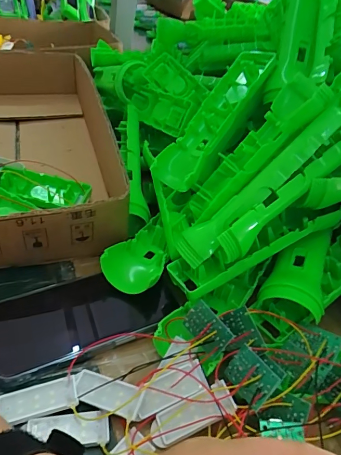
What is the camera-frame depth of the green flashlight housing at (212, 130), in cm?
36.1
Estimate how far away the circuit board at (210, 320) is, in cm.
26.1
